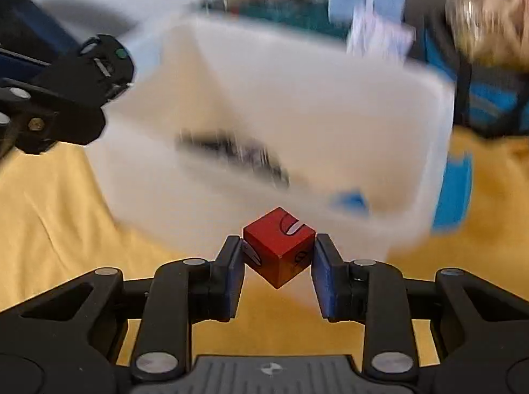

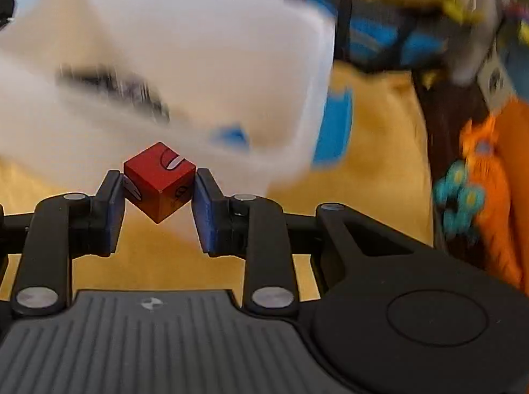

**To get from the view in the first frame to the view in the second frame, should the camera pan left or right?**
Right

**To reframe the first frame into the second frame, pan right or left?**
Right

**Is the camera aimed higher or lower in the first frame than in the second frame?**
Higher

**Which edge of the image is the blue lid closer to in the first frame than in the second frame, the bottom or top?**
Bottom

